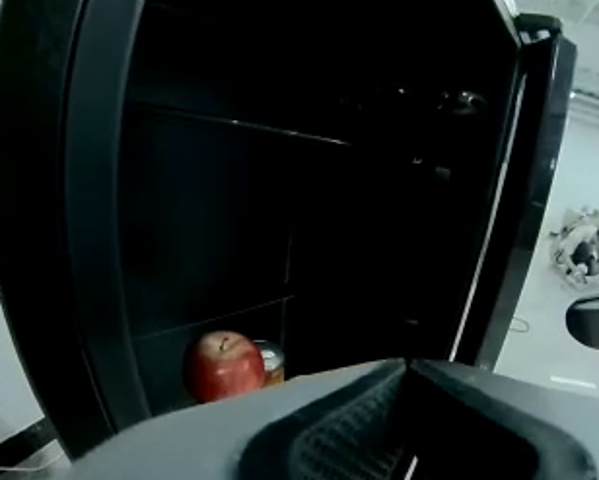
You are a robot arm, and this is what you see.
Tell me which of point (508, 321) and point (533, 160) sits nearer to the lens.
point (533, 160)
Tell me which of point (222, 372) and point (590, 119) sits nearer to the lens.
point (222, 372)
Tell me which of point (203, 344) and point (582, 37) sits nearer to the lens.
point (203, 344)
Point (551, 35) is how far from the camera?
Depth: 184 millimeters.
Could you work out the distance between point (203, 344) and point (222, 372)?
roughly 35 millimeters
